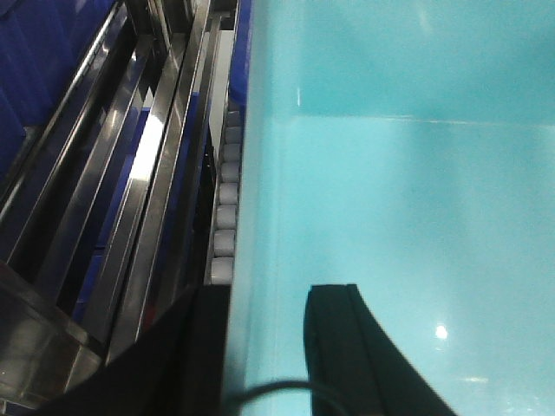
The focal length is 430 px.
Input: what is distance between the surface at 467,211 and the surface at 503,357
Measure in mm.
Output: Approximately 67 mm.
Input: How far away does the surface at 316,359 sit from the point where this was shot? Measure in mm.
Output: Approximately 85 mm.
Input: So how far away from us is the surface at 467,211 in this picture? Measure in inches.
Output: Approximately 8.1 in.
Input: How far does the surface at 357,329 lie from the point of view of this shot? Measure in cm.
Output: Approximately 9.2 cm.
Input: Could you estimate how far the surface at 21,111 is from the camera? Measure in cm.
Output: Approximately 54.1 cm.
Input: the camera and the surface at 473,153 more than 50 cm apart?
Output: Nope.
